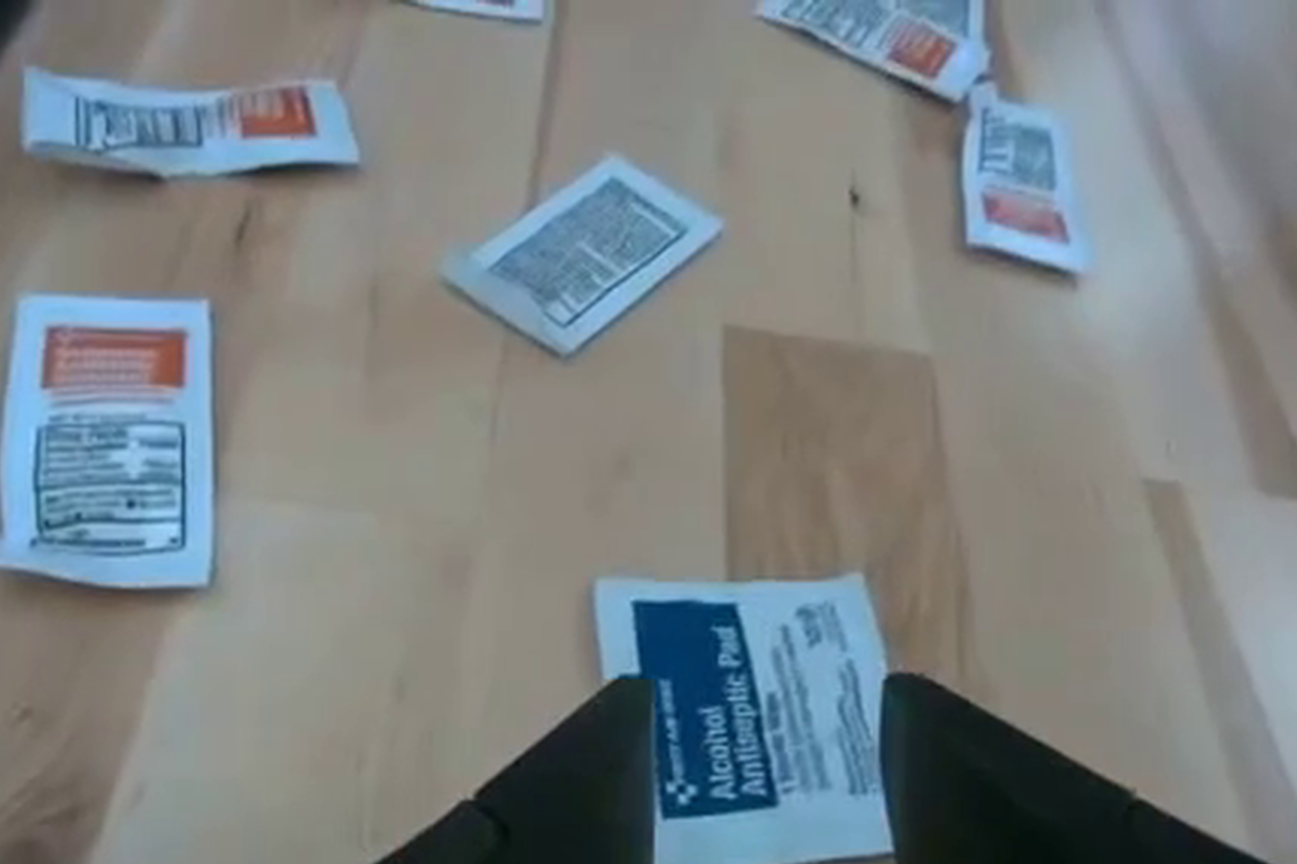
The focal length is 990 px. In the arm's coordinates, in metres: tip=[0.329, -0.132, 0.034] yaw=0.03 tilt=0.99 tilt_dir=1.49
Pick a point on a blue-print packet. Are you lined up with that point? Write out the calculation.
Blue-print packet: at (756, 726)
Where the gripper would land if lowered vertically: (706, 857)
Error right in the image: about 0.008 m
Error up in the image: about 0.021 m
Image right, in the arm's axes = (cos(yaw), sin(yaw)) = (cos(0.03), sin(0.03)) = (1.000, 0.030)
Image up, in the arm's axes = (-sin(yaw), cos(yaw)) = (-0.030, 1.000)
Move = error right * image right + error up * image up = 0.008 * (1.000, 0.030) + 0.021 * (-0.030, 1.000) = (0.007, 0.021) m
Target = tip + move = (0.329, -0.132) + (0.007, 0.021) = (0.336, -0.111) m
Distance to move = sqrt(0.007^2 + 0.021^2) = 0.022 m
Lined up (within 0.02 m)? 0.022 >= 0.02, so no
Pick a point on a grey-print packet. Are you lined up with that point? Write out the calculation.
Grey-print packet: at (586, 250)
Where the gripper would land if lowered vertically: (706, 857)
Error right in the image: about -0.025 m
Error up in the image: about 0.125 m
Image right, in the arm's axes = (cos(yaw), sin(yaw)) = (cos(0.03), sin(0.03)) = (1.000, 0.030)
Image up, in the arm's axes = (-sin(yaw), cos(yaw)) = (-0.030, 1.000)
Move = error right * image right + error up * image up = -0.025 * (1.000, 0.030) + 0.125 * (-0.030, 1.000) = (-0.029, 0.124) m
Target = tip + move = (0.329, -0.132) + (-0.029, 0.124) = (0.300, -0.008) m
Distance to move = sqrt((-0.029)^2 + 0.124^2) = 0.127 m
Lined up (within 0.02 m)? 0.127 >= 0.02, so no
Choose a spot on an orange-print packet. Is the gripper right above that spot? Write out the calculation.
Orange-print packet: at (104, 438)
Where the gripper would land if lowered vertically: (706, 857)
Error right in the image: about -0.101 m
Error up in the image: about 0.061 m
Image right, in the arm's axes = (cos(yaw), sin(yaw)) = (cos(0.03), sin(0.03)) = (1.000, 0.030)
Image up, in the arm's axes = (-sin(yaw), cos(yaw)) = (-0.030, 1.000)
Move = error right * image right + error up * image up = -0.101 * (1.000, 0.030) + 0.061 * (-0.030, 1.000) = (-0.103, 0.058) m
Target = tip + move = (0.329, -0.132) + (-0.103, 0.058) = (0.226, -0.074) m
Distance to move = sqrt((-0.103)^2 + 0.058^2) = 0.118 m
Lined up (within 0.02 m)? 0.118 >= 0.02, so no
